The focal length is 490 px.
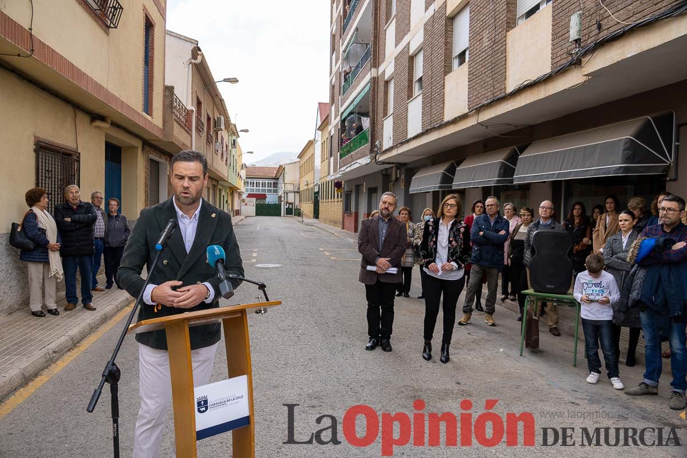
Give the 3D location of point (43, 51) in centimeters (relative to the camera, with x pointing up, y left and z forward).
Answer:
(242, 408, 664)

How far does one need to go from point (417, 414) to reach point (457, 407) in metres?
0.40

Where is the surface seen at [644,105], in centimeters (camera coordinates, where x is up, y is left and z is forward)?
(193, -470, 762)

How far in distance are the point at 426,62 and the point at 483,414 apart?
12.5m

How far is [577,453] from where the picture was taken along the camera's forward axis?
3486 mm

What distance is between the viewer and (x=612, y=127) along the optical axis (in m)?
7.68

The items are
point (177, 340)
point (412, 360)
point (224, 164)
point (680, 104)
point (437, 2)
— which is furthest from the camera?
point (224, 164)

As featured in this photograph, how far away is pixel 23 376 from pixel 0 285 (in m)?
2.71

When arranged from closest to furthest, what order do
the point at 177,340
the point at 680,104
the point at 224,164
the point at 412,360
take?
the point at 177,340
the point at 412,360
the point at 680,104
the point at 224,164

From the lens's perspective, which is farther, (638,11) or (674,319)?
(638,11)

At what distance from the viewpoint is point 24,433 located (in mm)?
3570

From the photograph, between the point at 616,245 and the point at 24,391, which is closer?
the point at 24,391

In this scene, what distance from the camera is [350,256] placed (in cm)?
1728

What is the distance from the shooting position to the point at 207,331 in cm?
264

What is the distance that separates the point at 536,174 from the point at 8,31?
8416 millimetres

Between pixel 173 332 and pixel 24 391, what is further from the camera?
pixel 24 391

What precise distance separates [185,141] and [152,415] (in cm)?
1592

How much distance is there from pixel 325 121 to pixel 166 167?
23413 millimetres

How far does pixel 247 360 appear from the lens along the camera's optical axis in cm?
254

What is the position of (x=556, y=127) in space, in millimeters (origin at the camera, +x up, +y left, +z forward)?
(2059, -4309, 9898)

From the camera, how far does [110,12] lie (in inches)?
386

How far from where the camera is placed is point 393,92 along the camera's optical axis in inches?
734

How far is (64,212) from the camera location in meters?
7.22
